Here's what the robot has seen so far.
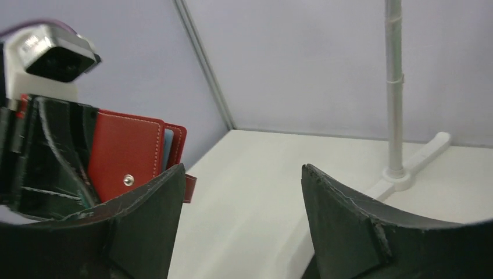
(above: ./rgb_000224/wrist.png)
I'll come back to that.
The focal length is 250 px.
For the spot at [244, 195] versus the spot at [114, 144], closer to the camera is the spot at [114, 144].
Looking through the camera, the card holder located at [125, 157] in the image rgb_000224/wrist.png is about 0.195m away.
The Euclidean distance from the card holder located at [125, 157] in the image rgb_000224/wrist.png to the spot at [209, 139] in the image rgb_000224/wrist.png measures 0.811m.
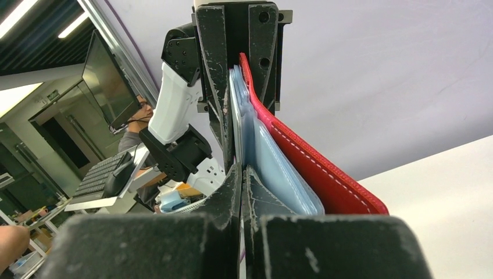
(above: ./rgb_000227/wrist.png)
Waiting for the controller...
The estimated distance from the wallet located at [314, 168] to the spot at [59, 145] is 5.885m.
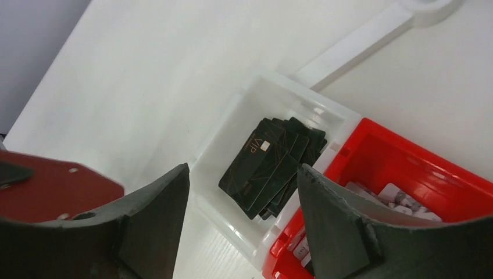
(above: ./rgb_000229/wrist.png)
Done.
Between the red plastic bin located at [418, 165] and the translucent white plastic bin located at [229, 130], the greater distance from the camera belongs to the translucent white plastic bin.
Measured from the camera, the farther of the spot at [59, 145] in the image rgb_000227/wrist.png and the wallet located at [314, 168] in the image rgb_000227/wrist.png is the spot at [59, 145] in the image rgb_000227/wrist.png.
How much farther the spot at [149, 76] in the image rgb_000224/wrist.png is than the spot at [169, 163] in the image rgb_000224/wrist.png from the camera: 0.583m.
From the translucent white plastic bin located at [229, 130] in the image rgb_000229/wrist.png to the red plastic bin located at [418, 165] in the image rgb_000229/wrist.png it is 0.180m.
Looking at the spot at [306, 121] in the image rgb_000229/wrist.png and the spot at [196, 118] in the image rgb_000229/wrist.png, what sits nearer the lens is the spot at [306, 121] in the image rgb_000229/wrist.png.
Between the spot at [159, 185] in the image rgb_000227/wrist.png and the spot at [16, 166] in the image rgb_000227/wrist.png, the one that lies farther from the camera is the spot at [16, 166] in the image rgb_000227/wrist.png.
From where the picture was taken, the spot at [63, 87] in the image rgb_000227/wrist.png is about 4.540m away.
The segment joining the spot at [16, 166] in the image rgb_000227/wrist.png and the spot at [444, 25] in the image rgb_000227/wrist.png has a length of 5.959m.
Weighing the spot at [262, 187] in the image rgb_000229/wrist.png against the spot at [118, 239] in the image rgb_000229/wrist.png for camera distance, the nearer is the spot at [118, 239] in the image rgb_000229/wrist.png.
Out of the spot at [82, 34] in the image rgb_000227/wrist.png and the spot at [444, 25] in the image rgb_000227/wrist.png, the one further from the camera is the spot at [82, 34] in the image rgb_000227/wrist.png.
